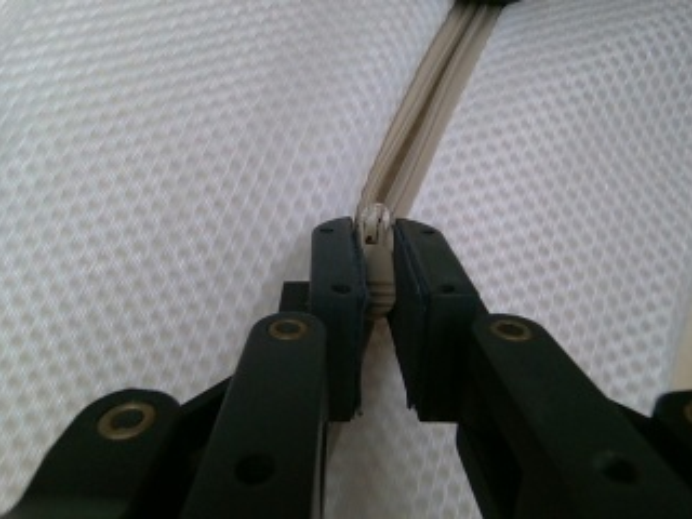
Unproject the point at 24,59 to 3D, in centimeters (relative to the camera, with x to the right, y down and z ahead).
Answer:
(-8.3, -5.2, 12.0)

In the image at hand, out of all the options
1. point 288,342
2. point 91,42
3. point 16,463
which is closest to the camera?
point 288,342

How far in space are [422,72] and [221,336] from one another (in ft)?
0.298

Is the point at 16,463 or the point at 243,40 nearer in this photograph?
the point at 16,463

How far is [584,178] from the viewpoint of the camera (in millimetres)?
132

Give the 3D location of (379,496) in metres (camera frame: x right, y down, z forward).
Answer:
(0.008, 0.054, 0.106)

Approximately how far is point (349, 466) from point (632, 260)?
93 mm

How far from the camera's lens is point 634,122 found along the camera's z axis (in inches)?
5.48

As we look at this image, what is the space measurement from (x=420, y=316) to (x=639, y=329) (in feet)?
0.271

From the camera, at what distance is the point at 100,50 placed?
4.86 inches

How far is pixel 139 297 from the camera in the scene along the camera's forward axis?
0.110 metres

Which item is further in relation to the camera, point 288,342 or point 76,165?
point 76,165

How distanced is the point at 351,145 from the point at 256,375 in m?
0.081

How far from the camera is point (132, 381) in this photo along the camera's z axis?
105 mm

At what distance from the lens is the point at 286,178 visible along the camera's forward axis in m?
0.121

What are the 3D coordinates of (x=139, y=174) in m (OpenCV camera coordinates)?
(-0.052, -0.021, 0.117)

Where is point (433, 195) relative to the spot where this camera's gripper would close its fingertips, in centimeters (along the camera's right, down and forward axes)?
(1.4, -1.9, 1.3)

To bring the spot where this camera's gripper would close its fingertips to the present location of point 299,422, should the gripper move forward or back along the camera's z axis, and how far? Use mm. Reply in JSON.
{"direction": "back", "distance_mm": 60}

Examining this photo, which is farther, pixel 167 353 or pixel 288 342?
pixel 167 353

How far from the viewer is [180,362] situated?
0.353 feet

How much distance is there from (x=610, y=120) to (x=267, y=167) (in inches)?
3.99

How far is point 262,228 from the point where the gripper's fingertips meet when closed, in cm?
3.2

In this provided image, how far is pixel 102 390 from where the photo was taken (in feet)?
0.342

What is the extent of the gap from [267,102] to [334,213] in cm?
3.5

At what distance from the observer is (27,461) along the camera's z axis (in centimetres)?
9.9

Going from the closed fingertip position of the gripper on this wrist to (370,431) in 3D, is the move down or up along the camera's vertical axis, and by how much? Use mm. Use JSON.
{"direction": "down", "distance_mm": 38}

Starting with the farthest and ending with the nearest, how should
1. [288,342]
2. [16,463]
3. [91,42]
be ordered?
[91,42] → [16,463] → [288,342]
